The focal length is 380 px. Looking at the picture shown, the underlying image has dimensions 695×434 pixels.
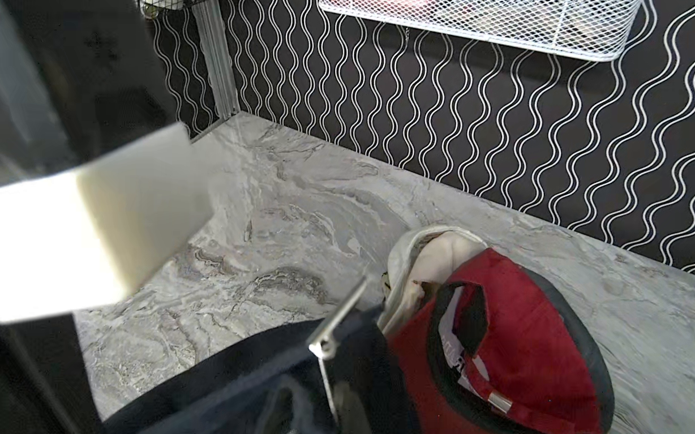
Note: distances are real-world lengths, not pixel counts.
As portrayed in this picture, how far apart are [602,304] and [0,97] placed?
682 mm

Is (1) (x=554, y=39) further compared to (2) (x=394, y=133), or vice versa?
(2) (x=394, y=133)

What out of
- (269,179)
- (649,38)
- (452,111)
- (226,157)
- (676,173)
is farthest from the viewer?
(226,157)

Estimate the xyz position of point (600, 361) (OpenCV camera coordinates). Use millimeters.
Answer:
(266, 141, 415)

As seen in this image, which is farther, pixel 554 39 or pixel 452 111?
pixel 452 111

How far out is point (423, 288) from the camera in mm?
431

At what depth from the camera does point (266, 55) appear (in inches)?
33.31

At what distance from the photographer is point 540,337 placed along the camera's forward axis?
428 millimetres

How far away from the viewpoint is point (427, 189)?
29.35 inches

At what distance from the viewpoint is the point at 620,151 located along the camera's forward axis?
583 millimetres

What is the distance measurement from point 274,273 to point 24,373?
50.3cm

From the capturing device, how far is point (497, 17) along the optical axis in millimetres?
452

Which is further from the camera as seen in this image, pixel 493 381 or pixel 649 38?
pixel 649 38

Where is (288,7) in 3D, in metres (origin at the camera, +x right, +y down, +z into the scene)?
(-0.122, -0.397, 0.750)

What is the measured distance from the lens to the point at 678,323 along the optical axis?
551 millimetres

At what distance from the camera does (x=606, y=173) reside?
23.99 inches

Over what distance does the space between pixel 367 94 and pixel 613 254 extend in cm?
50.6

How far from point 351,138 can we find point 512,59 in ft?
1.177

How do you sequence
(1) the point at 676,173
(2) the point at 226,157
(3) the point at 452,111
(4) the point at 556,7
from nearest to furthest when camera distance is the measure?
(4) the point at 556,7 < (1) the point at 676,173 < (3) the point at 452,111 < (2) the point at 226,157

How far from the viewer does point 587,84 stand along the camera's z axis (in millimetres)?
559

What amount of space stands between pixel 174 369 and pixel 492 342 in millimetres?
396

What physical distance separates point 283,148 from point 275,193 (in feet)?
0.483

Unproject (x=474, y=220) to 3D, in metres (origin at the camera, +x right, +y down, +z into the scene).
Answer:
(0.226, 0.004, 0.691)
